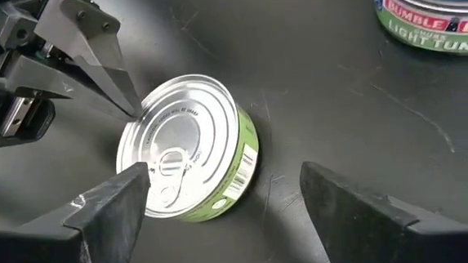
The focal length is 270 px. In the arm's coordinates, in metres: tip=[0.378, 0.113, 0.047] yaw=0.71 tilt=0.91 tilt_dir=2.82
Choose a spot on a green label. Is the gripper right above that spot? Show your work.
Green label: at (220, 201)
Where the gripper would land: (275, 191)
Error right in the image ≈ -0.021 m
Error up in the image ≈ -0.007 m
Image right, in the arm's axes = (cos(yaw), sin(yaw)) = (cos(0.71), sin(0.71)) = (0.758, 0.652)
Image up, in the arm's axes = (-sin(yaw), cos(yaw)) = (-0.652, 0.758)
Move = error right × image right + error up × image up = -0.021 × (0.758, 0.652) + (-0.007) × (-0.652, 0.758) = (-0.011, -0.019) m
Goal = tip + move = (0.378, 0.113) + (-0.011, -0.019) = (0.367, 0.094) m
Distance to move = √((-0.011)² + (-0.019)²) = 0.022 m
Lined up (within 0.02 m)? 0.022 ≥ 0.02, so no
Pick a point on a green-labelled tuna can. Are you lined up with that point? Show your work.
Green-labelled tuna can: at (191, 135)
Where the gripper would land: (275, 191)
Error right in the image ≈ -0.031 m
Error up in the image ≈ 0.028 m
Image right, in the arm's axes = (cos(yaw), sin(yaw)) = (cos(0.71), sin(0.71)) = (0.758, 0.652)
Image up, in the arm's axes = (-sin(yaw), cos(yaw)) = (-0.652, 0.758)
Move = error right × image right + error up × image up = -0.031 × (0.758, 0.652) + 0.028 × (-0.652, 0.758) = (-0.042, 0.001) m
Goal = tip + move = (0.378, 0.113) + (-0.042, 0.001) = (0.336, 0.114) m
Distance to move = √((-0.042)² + 0.001²) = 0.042 m
Lined up (within 0.02 m)? 0.042 ≥ 0.02, so no
